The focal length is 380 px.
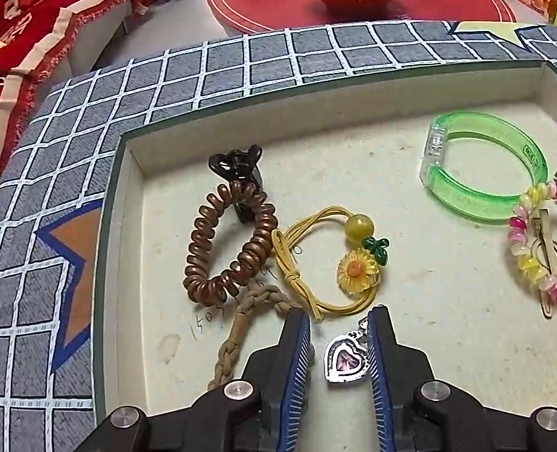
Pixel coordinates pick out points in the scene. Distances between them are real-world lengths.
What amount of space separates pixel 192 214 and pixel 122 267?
0.050 metres

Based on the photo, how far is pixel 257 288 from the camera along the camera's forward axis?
0.512ft

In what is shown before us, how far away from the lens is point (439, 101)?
21.5 centimetres

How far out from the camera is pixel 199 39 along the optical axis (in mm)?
1570

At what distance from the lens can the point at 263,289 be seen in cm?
15.5

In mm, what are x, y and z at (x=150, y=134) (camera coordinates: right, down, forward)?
(-76, -52, 206)

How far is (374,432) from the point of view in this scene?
0.400 feet

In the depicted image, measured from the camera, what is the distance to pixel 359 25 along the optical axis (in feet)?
1.040

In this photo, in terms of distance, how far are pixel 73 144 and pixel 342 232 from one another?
235mm

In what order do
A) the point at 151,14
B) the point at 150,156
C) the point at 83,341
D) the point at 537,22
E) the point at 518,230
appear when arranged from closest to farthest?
the point at 518,230
the point at 83,341
the point at 150,156
the point at 537,22
the point at 151,14

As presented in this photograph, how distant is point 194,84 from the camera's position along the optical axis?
291 millimetres

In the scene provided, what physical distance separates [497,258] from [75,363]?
212 mm

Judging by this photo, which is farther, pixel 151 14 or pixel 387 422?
pixel 151 14

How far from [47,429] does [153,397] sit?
6.9 cm

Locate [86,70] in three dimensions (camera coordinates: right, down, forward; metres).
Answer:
(-0.787, -0.599, 1.265)

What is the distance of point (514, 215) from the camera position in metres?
0.159

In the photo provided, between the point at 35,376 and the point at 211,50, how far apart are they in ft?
0.974

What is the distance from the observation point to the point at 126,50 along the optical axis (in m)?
1.666

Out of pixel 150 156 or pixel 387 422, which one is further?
pixel 150 156

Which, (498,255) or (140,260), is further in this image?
(140,260)

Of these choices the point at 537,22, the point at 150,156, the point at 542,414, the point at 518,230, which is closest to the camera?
the point at 542,414

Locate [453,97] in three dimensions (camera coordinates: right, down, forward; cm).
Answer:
(11.1, -8.4, 21.3)

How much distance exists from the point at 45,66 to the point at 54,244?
3.280ft
